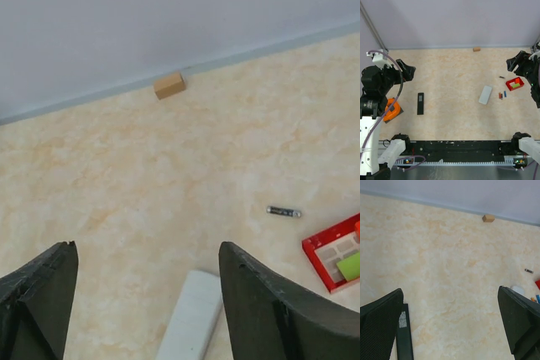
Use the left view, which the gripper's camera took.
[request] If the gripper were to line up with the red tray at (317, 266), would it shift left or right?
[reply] Right
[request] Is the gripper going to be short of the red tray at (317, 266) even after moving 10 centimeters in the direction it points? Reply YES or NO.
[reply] YES
